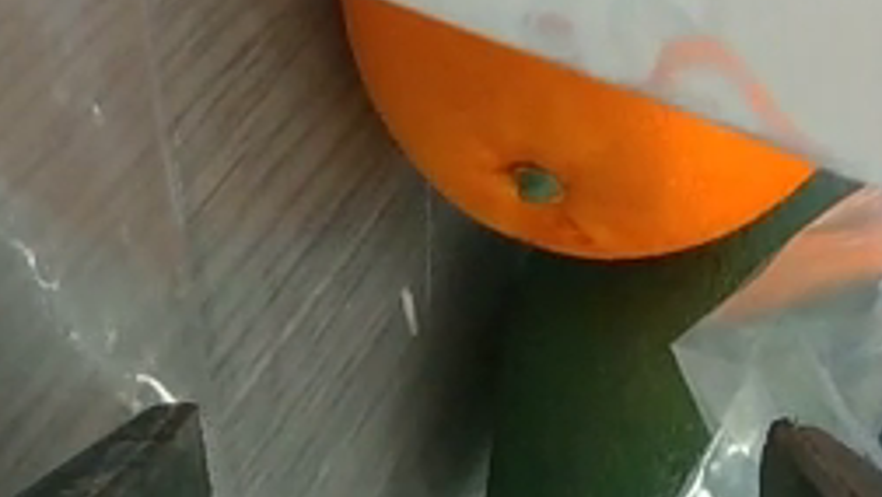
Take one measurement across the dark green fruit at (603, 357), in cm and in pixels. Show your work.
True span ~ 3.6 cm
Edge pixels: (508, 304), (698, 410)
Apparent span = sqrt((698 - 508)**2 + (410 - 304)**2) = 218 px
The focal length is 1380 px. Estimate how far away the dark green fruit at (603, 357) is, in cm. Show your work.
Depth = focal length * true span / apparent span = 1380 * 3.6 / 218 = 22.8 cm
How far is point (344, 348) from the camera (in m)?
0.207
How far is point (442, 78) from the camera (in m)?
0.177
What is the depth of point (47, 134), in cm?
15.4
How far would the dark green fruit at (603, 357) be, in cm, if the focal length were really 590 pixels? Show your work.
Depth = focal length * true span / apparent span = 590 * 3.6 / 218 = 9.7 cm
